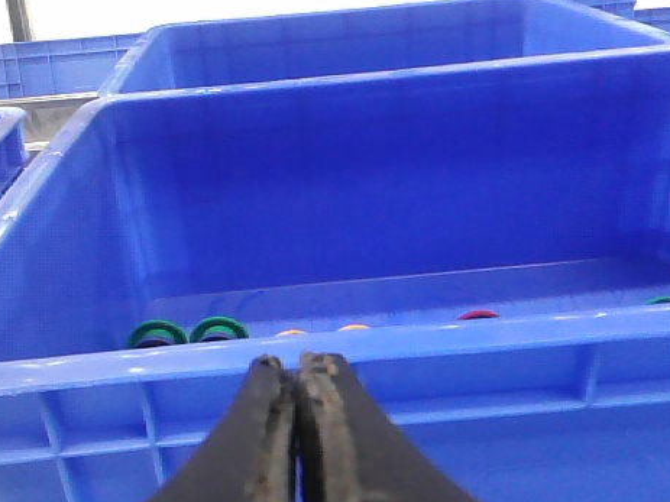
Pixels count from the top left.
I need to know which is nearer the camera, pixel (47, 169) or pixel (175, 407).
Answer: pixel (175, 407)
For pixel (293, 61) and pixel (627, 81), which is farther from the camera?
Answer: pixel (293, 61)
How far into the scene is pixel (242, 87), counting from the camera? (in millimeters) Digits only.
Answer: 484
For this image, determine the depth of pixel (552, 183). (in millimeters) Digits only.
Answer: 529
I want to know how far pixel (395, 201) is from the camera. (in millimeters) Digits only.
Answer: 524
